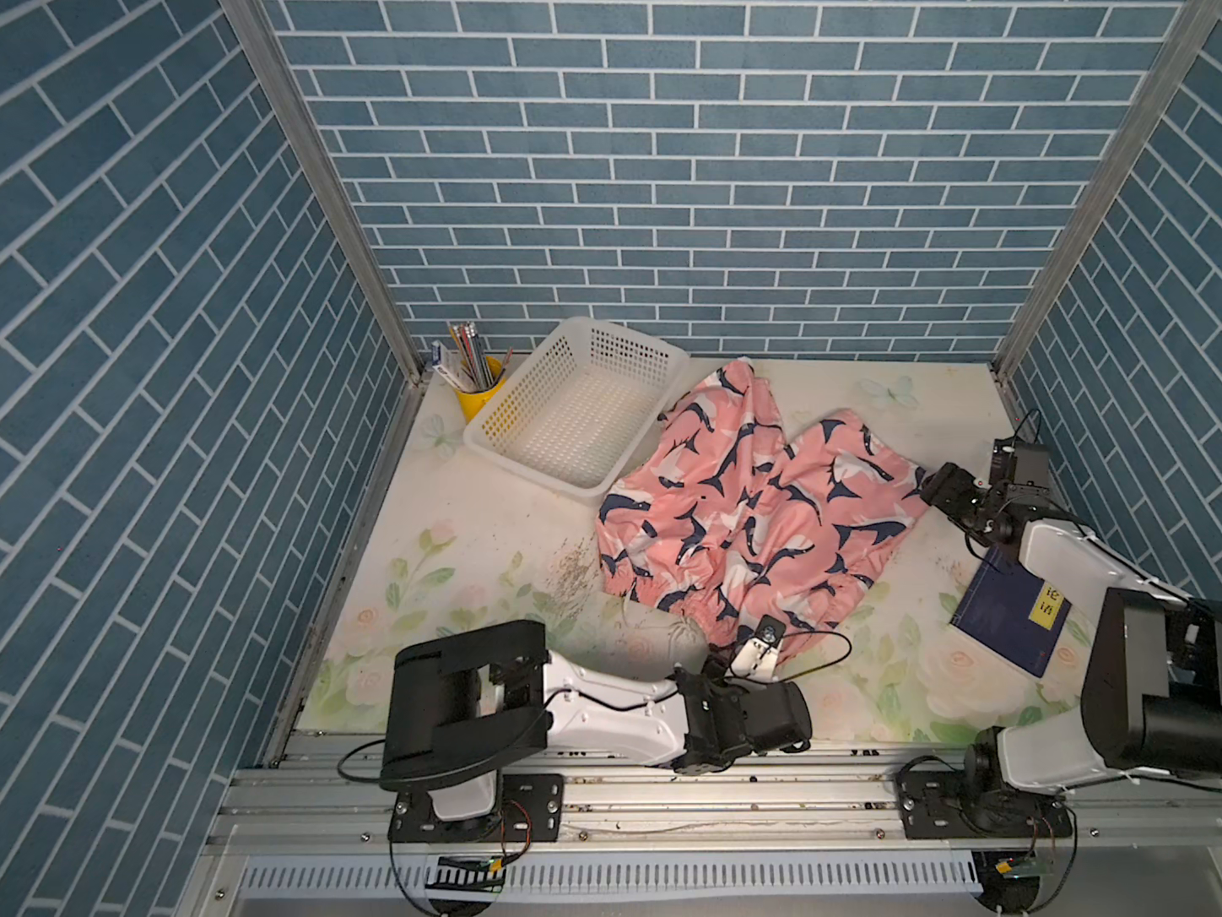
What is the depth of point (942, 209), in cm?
100.4
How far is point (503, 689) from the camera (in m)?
0.48
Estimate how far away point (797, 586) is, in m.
0.88
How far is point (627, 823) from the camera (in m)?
0.74
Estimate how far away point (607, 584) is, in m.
0.93
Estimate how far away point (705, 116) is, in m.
0.89
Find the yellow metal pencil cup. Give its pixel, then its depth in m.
(470, 402), 1.064 m
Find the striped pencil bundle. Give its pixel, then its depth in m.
(480, 372), 1.069 m
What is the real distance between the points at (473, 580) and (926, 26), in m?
1.00
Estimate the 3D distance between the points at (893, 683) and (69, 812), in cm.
89.2
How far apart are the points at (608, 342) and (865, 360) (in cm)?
51.8
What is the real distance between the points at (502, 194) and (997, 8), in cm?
73.6
